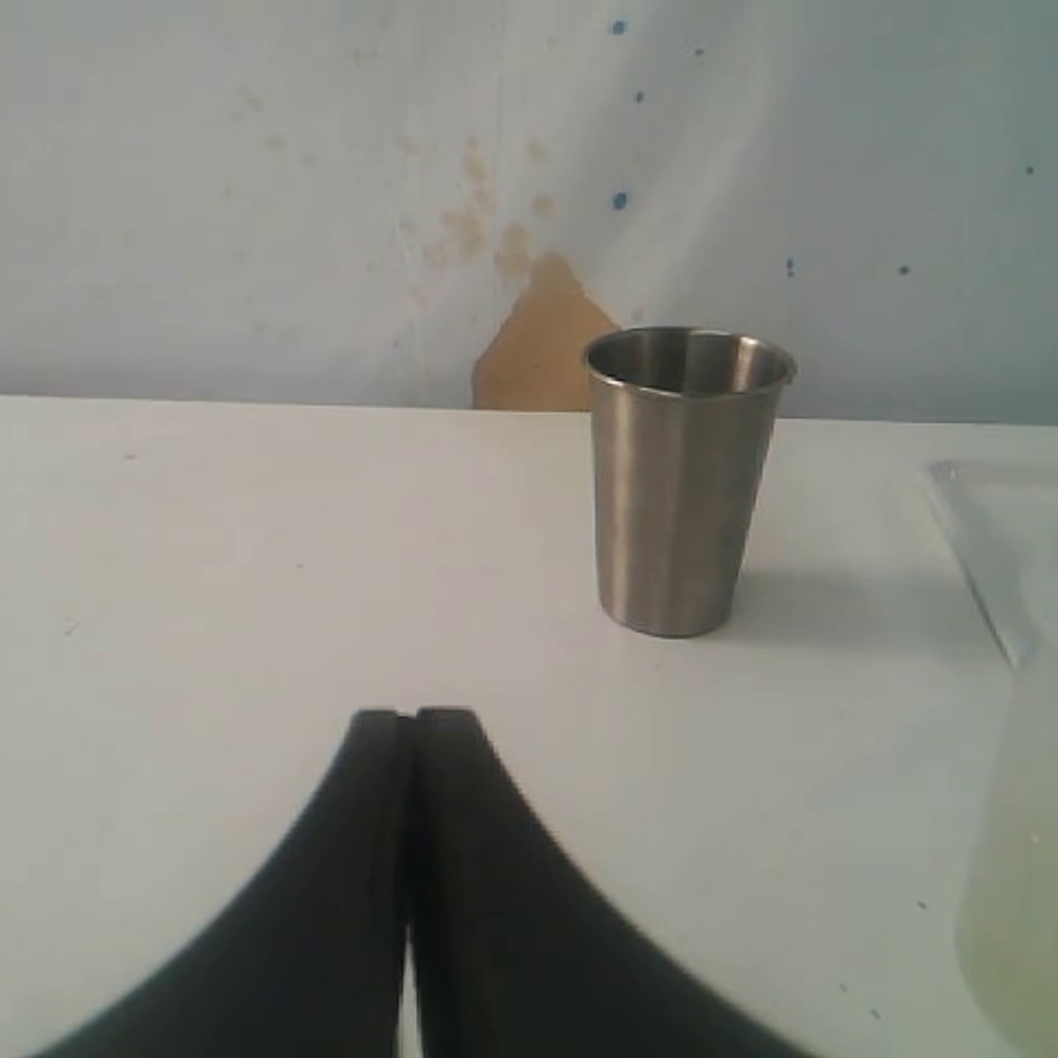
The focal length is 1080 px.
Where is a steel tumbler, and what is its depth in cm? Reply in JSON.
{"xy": [688, 477], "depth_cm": 43.8}
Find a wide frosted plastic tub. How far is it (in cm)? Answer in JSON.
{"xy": [1039, 816], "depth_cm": 27.7}
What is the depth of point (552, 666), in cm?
45.9
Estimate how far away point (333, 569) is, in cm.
53.3
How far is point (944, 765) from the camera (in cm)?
40.5
